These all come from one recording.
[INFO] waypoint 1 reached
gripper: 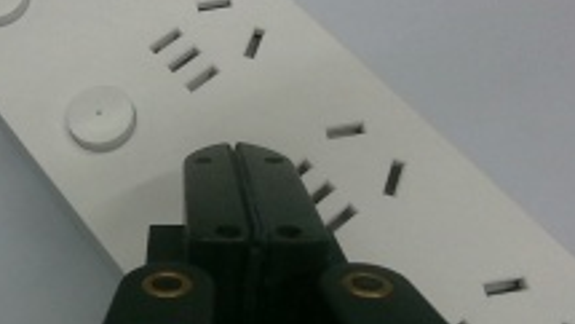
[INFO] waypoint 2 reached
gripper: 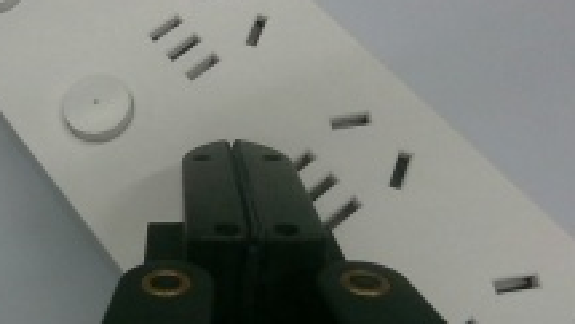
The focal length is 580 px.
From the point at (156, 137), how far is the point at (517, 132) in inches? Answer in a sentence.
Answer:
Measured in 3D, the distance from the point at (156, 137) to the point at (517, 132) is 3.7 inches.
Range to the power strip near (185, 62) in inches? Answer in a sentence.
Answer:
The power strip near (185, 62) lies at roughly 4.8 inches from the camera.
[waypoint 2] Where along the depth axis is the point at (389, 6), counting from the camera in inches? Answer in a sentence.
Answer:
As far as I can tell, the point at (389, 6) is 6.8 inches from the camera.
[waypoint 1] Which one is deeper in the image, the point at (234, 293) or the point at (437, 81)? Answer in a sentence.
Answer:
Looking at the point at (437, 81) and the point at (234, 293), the one further back is the point at (437, 81).
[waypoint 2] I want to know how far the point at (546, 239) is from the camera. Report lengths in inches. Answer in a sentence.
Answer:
The estimated depth of the point at (546, 239) from the camera is 4.4 inches.
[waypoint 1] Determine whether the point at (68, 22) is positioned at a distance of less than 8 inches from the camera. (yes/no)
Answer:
Yes.
